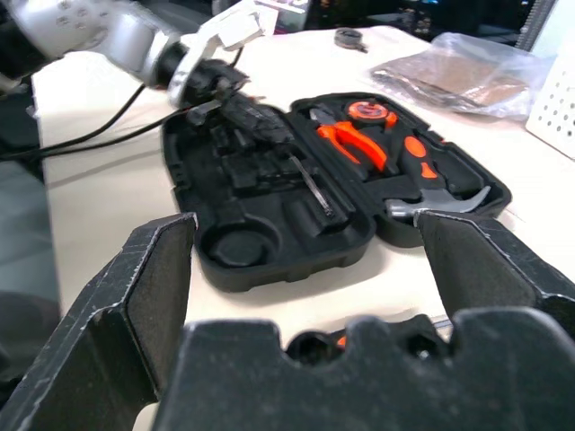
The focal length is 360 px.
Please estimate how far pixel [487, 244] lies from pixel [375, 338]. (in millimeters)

around 36 millimeters

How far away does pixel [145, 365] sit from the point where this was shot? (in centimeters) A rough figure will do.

around 6 centimeters

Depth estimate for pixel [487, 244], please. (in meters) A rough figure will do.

around 0.07 meters

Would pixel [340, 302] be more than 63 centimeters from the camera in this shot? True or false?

false

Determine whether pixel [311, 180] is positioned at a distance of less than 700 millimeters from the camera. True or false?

true

